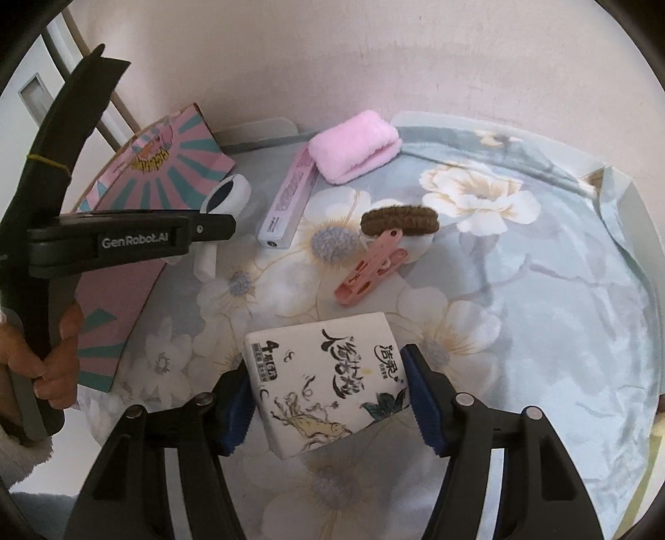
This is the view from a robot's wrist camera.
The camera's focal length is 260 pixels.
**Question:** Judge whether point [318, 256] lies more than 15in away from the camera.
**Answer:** No

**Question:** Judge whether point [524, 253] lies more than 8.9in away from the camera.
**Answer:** No

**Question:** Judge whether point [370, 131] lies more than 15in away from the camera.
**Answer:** No

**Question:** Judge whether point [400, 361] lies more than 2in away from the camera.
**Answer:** Yes

